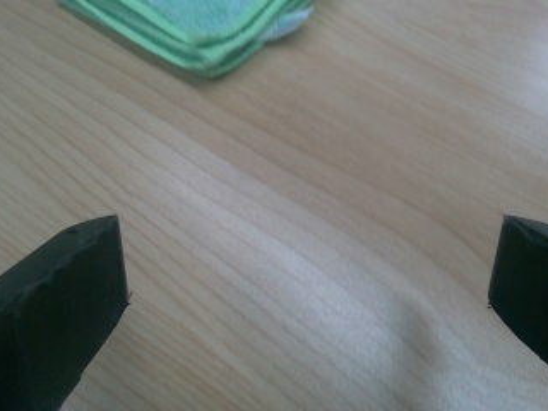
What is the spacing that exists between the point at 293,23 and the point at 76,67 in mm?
111

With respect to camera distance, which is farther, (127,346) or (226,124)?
(226,124)

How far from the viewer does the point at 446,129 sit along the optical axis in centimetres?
16.0

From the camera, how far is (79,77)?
181mm

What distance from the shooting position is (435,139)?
157mm

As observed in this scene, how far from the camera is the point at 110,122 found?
0.166 m

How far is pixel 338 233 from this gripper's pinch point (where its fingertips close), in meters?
0.030

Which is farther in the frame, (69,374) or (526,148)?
(526,148)

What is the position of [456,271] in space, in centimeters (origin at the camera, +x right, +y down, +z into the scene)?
(6.4, 2.3, 13.0)

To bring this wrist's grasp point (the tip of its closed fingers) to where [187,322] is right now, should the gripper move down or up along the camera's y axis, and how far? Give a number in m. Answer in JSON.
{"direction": "down", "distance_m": 0.033}

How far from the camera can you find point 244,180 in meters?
0.150

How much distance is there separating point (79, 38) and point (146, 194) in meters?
0.109

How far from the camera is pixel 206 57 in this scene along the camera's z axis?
164 mm

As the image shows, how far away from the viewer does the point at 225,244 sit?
0.137 meters

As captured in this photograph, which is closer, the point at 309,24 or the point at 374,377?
the point at 374,377

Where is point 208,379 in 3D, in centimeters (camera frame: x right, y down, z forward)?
(-2.1, 5.4, 11.6)

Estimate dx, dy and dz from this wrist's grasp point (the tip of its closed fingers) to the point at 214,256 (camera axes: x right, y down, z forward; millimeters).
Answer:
(-30, 12, 22)

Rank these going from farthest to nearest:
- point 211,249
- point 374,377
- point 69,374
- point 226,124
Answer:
1. point 226,124
2. point 211,249
3. point 374,377
4. point 69,374

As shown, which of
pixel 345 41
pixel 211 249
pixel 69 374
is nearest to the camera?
pixel 69 374

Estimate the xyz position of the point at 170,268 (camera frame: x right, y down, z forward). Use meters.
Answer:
(-0.037, 0.022, 0.133)

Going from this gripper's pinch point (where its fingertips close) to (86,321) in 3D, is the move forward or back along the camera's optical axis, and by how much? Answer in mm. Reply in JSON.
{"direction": "back", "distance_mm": 42}

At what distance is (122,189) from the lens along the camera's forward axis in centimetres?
15.0

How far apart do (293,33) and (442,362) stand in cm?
16.4

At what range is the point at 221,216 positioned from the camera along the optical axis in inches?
5.61

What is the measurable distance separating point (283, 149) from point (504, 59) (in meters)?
0.120

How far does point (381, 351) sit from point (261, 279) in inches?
1.78

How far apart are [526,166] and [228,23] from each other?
5.65 inches
